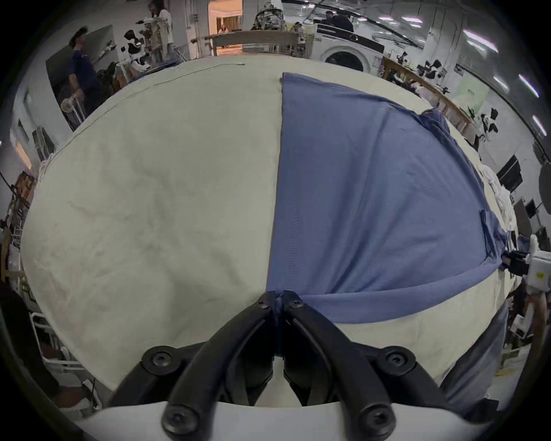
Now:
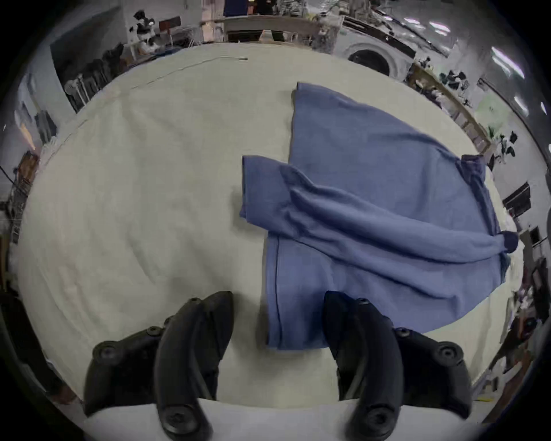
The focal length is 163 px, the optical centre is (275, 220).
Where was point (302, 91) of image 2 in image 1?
[288, 79]
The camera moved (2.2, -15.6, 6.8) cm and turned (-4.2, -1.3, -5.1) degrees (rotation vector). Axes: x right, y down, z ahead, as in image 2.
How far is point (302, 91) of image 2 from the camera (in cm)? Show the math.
Same point in image 1: (288, 79)
Lens distortion: too large to triangulate
Depth ≈ 16.9 cm
